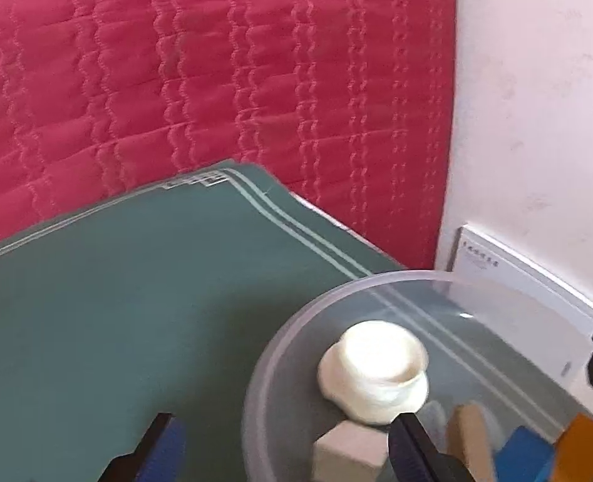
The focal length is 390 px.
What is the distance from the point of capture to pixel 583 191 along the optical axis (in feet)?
1.887

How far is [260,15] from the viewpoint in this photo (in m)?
0.477

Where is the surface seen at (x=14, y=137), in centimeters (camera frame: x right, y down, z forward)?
(-33.7, -14.6, 37.0)

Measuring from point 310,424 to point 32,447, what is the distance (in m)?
0.169

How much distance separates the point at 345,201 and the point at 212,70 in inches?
12.86

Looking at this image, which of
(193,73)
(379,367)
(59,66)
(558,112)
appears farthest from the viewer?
(558,112)

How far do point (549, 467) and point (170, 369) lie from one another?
0.224m

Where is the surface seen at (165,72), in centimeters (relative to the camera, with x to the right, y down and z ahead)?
(-16.4, -22.4, 44.7)

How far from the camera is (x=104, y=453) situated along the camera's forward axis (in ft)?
0.554

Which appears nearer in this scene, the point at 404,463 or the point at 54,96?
the point at 404,463

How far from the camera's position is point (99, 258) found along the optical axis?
33.6 cm

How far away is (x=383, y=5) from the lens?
56.3 centimetres

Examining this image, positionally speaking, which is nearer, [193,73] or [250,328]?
[250,328]

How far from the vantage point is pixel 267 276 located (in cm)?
30.8

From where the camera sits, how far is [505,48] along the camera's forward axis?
0.621 metres

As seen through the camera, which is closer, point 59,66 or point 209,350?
point 209,350

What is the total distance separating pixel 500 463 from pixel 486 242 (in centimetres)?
73.9

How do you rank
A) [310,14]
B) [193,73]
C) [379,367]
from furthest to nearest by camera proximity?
[310,14] → [193,73] → [379,367]

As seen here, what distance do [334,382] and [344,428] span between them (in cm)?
4.0

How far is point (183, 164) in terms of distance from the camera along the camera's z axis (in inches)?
20.10

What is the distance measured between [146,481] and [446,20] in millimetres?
835

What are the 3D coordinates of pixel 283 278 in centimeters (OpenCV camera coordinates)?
(-1.0, 3.0, 30.5)

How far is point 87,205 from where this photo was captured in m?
0.451
